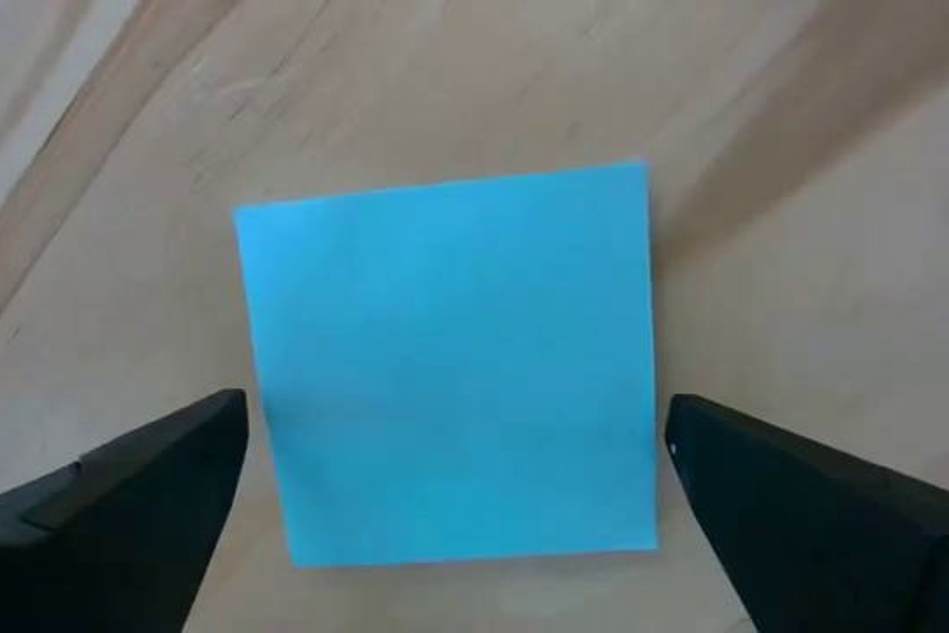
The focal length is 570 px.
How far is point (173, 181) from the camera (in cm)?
11.3
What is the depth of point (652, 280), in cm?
11.1
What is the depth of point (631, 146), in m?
0.106
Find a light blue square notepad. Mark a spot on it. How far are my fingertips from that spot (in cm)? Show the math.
Where the fingertips would meet: pixel (472, 422), depth ≈ 11.0 cm
Light blue square notepad: pixel (447, 298), depth ≈ 10.4 cm
Ahead = object depth - fingertip depth = 10.4 - 11.0 = -0.6 cm
Right of the fingertips ≈ -0.5 cm
Down from the fingertips ≈ -2.4 cm
Total distance = √(ahead² + right² + down²) = √((-0.6)² + (-0.5)² + (-2.4)²) = 2.5 cm
